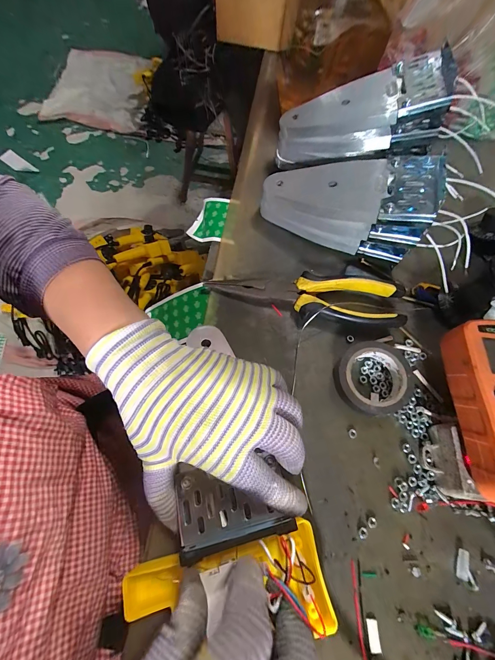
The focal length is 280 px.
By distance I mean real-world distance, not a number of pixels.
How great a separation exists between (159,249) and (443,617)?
93.3cm

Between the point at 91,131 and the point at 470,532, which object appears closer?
the point at 470,532

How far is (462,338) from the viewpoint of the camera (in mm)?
215

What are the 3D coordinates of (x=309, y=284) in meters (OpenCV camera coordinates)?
(0.060, -0.044, 0.268)

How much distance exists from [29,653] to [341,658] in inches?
7.52

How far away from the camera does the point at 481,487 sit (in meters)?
0.190

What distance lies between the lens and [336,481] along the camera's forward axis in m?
0.228

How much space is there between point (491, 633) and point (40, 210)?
468 millimetres

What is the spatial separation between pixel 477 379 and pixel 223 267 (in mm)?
237

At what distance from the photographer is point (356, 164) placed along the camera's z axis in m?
0.275

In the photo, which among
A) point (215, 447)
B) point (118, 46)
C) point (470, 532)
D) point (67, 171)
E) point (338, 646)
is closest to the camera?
point (215, 447)

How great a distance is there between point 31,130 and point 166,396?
1818 millimetres

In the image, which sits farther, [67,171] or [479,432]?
[67,171]

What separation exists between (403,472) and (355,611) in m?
0.103

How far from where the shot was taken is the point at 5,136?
1.328 meters

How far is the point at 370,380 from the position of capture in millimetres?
258

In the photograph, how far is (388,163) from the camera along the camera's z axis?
26.5 cm

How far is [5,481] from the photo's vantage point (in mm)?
157

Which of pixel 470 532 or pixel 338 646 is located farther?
pixel 470 532

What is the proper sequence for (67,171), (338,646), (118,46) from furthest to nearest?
(118,46), (67,171), (338,646)

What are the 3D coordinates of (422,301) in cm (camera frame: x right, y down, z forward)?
(18.1, -3.0, 29.0)

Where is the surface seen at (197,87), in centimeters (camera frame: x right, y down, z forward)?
(-11.0, -53.0, 61.0)

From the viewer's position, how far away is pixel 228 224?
319mm
